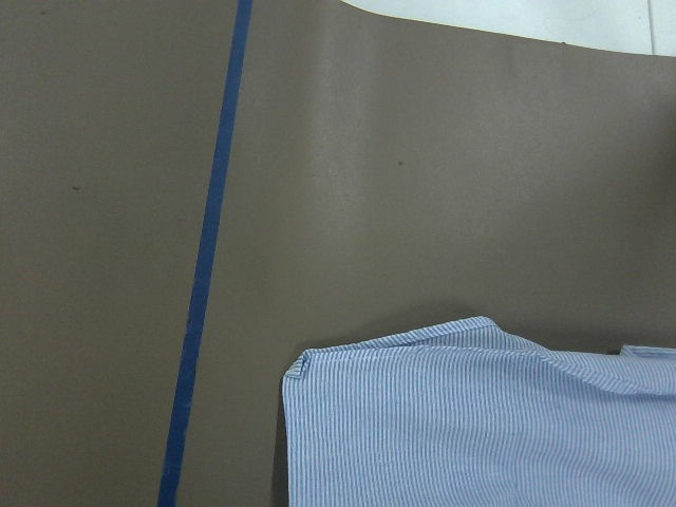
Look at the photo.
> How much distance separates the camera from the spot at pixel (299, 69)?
34.6 cm
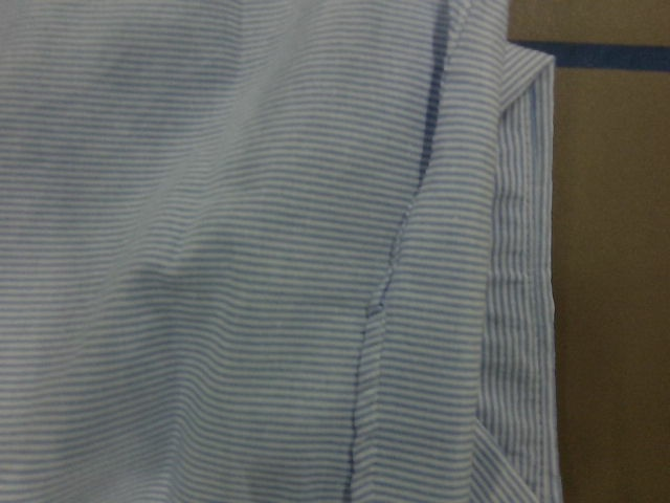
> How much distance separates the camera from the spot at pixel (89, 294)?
15.9 cm
